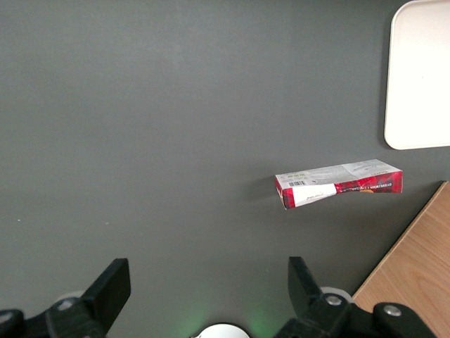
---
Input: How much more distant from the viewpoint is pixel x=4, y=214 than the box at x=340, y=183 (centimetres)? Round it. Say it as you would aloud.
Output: Sixteen centimetres.
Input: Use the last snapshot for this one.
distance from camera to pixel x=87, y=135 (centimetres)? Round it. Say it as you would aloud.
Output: Fifty-seven centimetres.
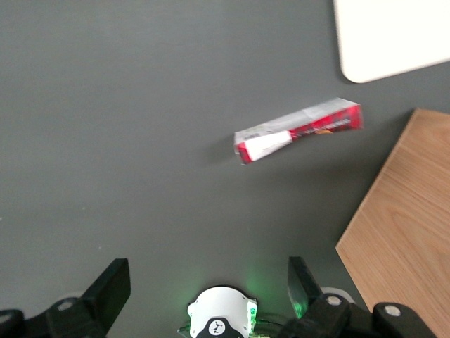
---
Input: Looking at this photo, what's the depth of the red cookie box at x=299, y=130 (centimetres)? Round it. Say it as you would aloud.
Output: Forty-five centimetres.
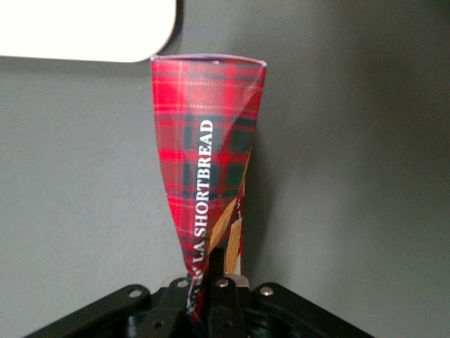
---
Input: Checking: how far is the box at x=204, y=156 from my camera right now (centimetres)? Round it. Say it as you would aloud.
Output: Ten centimetres.
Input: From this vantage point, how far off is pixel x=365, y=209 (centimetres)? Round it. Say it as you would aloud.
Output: Twenty-two centimetres.
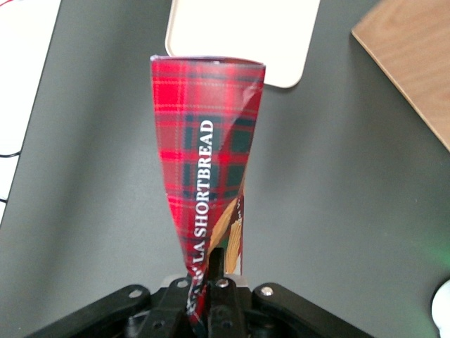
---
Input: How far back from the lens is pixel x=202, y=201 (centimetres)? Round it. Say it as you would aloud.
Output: Ten centimetres.
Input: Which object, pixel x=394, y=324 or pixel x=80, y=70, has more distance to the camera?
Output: Pixel x=394, y=324.
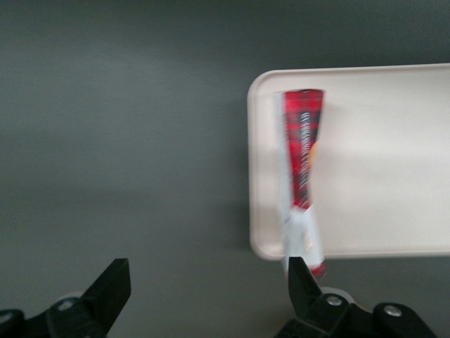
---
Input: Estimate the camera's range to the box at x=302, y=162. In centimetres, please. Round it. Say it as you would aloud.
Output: Twenty-seven centimetres.
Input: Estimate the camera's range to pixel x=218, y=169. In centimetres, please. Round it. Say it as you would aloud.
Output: Thirty-nine centimetres.
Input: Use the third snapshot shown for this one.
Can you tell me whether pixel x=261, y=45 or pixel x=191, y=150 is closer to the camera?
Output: Pixel x=191, y=150.
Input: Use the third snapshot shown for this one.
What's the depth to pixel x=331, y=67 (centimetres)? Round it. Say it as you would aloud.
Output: Twenty centimetres.
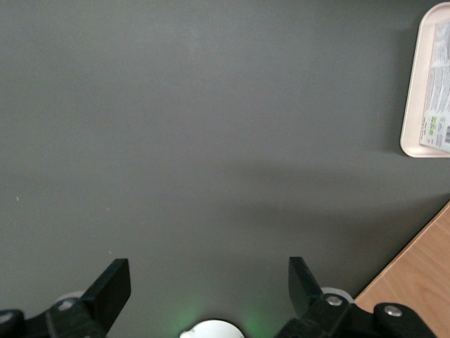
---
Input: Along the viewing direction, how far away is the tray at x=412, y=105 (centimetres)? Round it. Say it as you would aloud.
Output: Fifty-one centimetres.
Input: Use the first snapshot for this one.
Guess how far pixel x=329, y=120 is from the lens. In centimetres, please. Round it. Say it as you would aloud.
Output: Fifty-five centimetres.
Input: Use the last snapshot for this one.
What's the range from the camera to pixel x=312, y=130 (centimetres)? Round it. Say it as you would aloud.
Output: Fifty-four centimetres.
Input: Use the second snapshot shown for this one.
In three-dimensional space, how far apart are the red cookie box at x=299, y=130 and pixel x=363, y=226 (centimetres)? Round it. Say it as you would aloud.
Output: Twenty-eight centimetres.
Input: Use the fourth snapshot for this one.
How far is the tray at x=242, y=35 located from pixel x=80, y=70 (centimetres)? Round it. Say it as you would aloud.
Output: Thirty-two centimetres.
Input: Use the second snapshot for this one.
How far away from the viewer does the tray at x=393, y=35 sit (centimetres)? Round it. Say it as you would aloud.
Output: Forty-eight centimetres.
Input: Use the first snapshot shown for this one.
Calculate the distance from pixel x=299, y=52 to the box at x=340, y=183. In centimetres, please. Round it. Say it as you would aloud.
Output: Twenty-six centimetres.
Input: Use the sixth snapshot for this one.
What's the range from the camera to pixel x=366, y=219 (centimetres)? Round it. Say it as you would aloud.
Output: Fifty-eight centimetres.
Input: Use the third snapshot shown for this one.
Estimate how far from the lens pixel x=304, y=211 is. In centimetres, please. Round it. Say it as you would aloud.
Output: Twenty-two centimetres.
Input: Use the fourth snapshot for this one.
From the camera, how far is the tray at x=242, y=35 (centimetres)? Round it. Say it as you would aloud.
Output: Fifty-two centimetres.
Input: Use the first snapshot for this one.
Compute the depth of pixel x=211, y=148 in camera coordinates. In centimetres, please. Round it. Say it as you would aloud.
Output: Fifty-seven centimetres.
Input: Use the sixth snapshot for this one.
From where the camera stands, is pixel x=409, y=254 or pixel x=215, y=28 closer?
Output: Pixel x=215, y=28.
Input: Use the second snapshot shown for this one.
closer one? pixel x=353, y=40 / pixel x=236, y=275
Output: Pixel x=353, y=40.
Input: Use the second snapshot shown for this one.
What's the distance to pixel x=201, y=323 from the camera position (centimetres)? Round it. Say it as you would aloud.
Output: Sixty-six centimetres.
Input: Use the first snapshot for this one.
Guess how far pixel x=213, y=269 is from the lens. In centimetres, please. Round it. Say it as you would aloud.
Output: Sixty-five centimetres.
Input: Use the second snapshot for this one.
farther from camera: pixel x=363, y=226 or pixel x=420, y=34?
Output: Pixel x=363, y=226.
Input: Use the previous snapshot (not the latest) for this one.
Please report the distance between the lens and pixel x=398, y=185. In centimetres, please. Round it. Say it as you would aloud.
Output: Thirty-nine centimetres.
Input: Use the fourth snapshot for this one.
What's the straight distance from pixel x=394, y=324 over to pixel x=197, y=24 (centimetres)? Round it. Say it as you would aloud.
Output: Seventy-eight centimetres.
